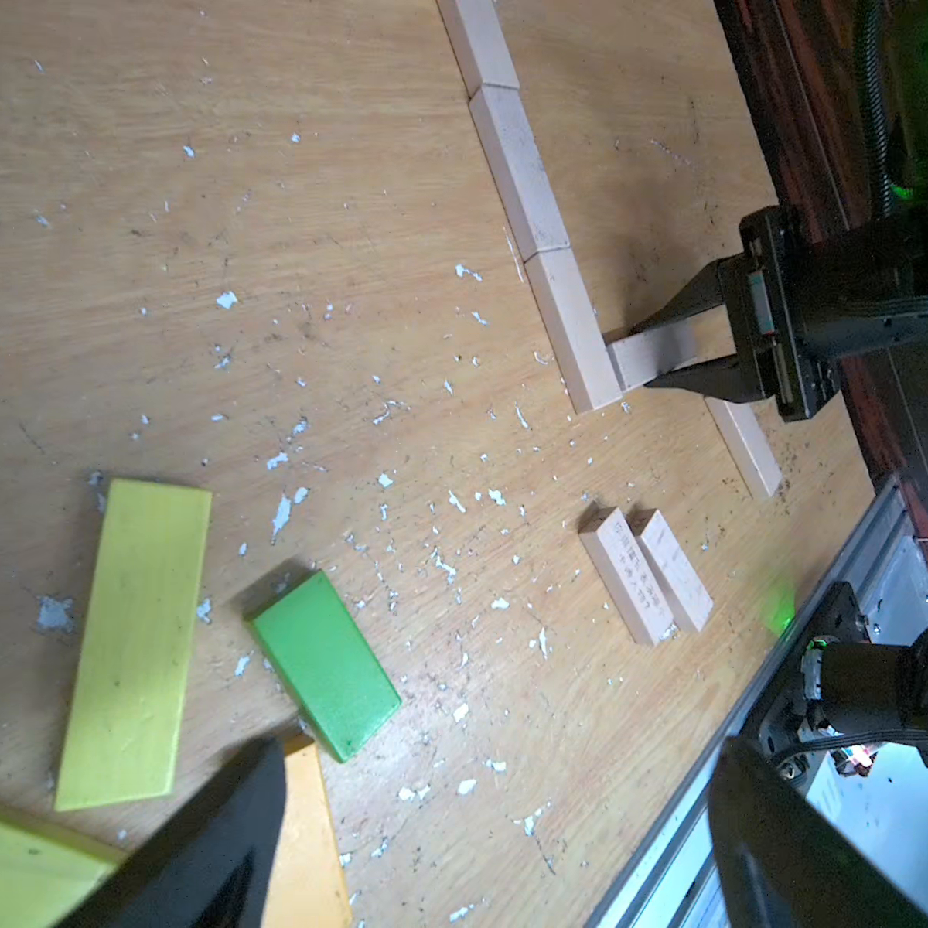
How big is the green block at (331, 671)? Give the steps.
Actual span ≈ 5.9 cm
Endpoints: (284, 596), (372, 735)
Apparent span = √((372 − 284)² + (735 − 596)²) = 165 px
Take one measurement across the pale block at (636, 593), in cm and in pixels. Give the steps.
Actual span ≈ 7.6 cm
Endpoints: (599, 521), (660, 639)
Apparent span = √((660 − 599)² + (639 − 521)²) = 133 px
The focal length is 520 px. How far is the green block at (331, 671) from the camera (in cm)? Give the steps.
Depth = focal length × actual span ÷ apparent span = 520 × 5.9 ÷ 165 = 18.6 cm
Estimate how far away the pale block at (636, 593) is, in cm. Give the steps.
Depth = focal length × actual span ÷ apparent span = 520 × 7.6 ÷ 133 = 29.7 cm
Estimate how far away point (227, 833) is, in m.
0.076
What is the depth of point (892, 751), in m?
0.463
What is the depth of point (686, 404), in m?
0.380
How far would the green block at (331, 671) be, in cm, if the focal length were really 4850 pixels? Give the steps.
Depth = focal length × actual span ÷ apparent span = 4850 × 5.9 ÷ 165 = 173.4 cm
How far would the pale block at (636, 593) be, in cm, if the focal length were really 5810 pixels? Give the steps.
Depth = focal length × actual span ÷ apparent span = 5810 × 7.6 ÷ 133 = 332.0 cm
